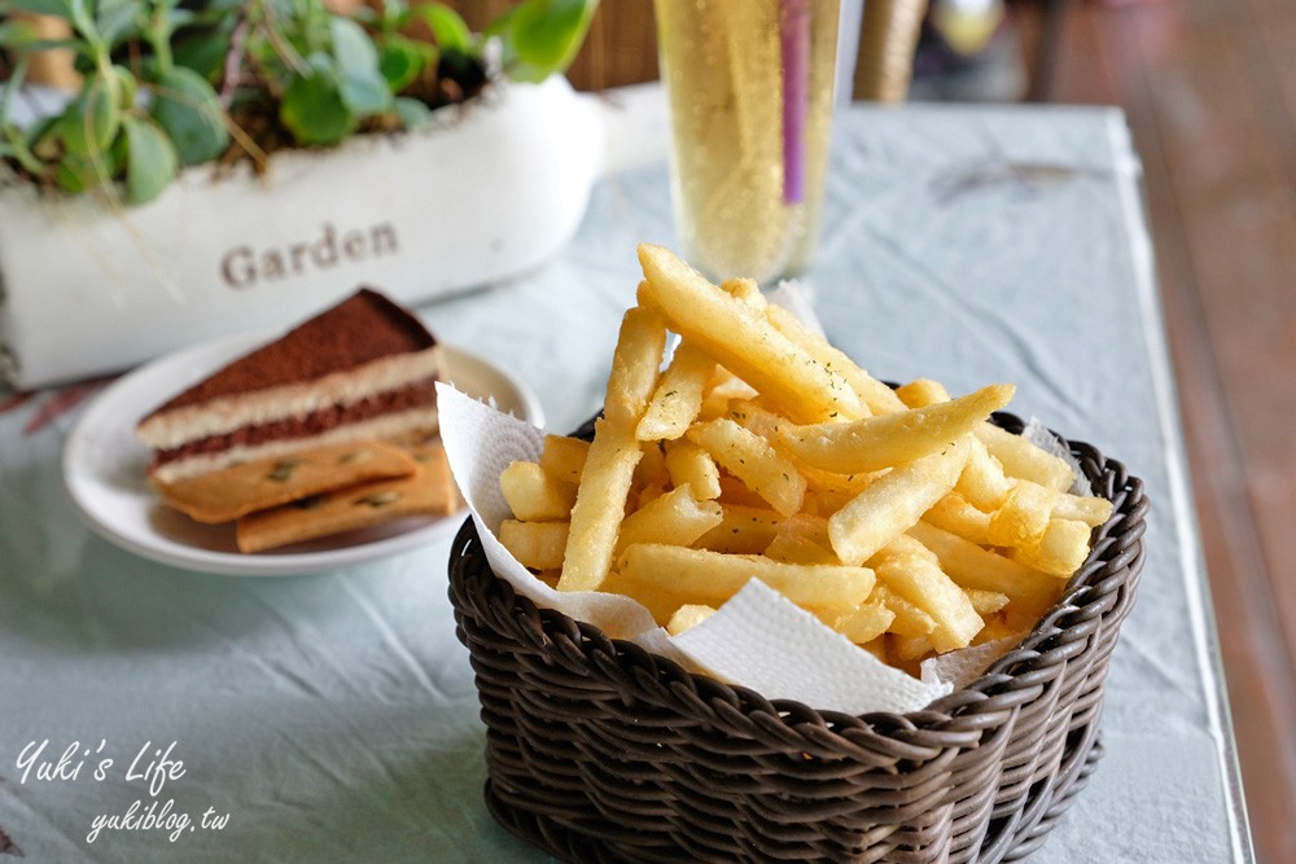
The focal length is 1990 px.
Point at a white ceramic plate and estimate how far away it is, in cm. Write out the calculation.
Location: (211, 545)
Opposite edges: (64, 479), (542, 421)
Span in the image = sqrt((542 - 64)^2 + (479 - 421)^2) = 482 px
True span: about 16.1 cm
Distance = focal length * true span / span in the image = 1990 * 16.1 / 482 = 66.5 cm
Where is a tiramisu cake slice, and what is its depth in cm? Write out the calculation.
Location: (306, 393)
Opposite edges: (148, 444), (438, 346)
Span in the image = sqrt((438 - 148)^2 + (444 - 346)^2) = 306 px
True span: about 11.1 cm
Distance = focal length * true span / span in the image = 1990 * 11.1 / 306 = 72.2 cm
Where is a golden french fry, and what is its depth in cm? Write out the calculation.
Location: (743, 569)
Opposite edges: (618, 561), (870, 590)
Span in the image = sqrt((870 - 618)^2 + (590 - 561)^2) = 254 px
True span: about 6.1 cm
Distance = focal length * true span / span in the image = 1990 * 6.1 / 254 = 47.8 cm
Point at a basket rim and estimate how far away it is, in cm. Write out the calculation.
Location: (942, 707)
Opposite edges: (455, 604), (1134, 588)
Span in the image = sqrt((1134 - 455)^2 + (604 - 588)^2) = 679 px
True span: about 16.2 cm
Distance = focal length * true span / span in the image = 1990 * 16.2 / 679 = 47.5 cm
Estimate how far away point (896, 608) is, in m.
0.484
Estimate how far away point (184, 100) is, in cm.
73.0
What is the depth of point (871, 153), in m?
0.958
